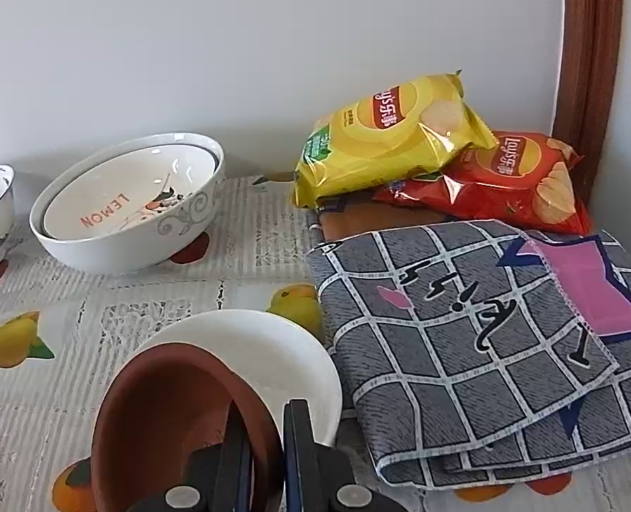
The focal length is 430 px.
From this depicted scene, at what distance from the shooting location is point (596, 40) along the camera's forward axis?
395 mm

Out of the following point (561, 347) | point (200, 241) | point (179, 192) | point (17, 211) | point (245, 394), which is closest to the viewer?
point (245, 394)

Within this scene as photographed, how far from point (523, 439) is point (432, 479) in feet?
0.205

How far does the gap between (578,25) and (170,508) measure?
58.0cm

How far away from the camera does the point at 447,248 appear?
0.296m

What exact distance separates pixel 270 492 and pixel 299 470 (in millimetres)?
15

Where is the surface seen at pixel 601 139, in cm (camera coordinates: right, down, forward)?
(37.1, -15.9, 45.7)

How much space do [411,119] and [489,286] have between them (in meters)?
0.155

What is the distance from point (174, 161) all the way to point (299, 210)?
148mm

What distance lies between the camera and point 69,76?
1.330ft

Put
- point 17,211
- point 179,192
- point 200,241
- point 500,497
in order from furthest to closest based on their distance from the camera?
point 17,211 → point 179,192 → point 200,241 → point 500,497

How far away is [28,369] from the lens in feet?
0.939

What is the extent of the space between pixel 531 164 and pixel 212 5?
34.6 centimetres

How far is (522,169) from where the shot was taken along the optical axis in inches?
13.66

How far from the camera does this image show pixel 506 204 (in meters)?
0.345

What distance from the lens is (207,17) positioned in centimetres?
39.8

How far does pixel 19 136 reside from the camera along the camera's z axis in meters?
0.432

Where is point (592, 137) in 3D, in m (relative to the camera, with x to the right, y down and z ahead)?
(0.359, -0.161, 0.462)

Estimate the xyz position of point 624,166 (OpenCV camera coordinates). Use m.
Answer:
(0.382, -0.120, 0.425)

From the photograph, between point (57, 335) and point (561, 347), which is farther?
point (57, 335)

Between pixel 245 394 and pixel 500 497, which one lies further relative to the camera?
pixel 500 497

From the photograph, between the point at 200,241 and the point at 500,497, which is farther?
the point at 200,241

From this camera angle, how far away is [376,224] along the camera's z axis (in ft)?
1.274
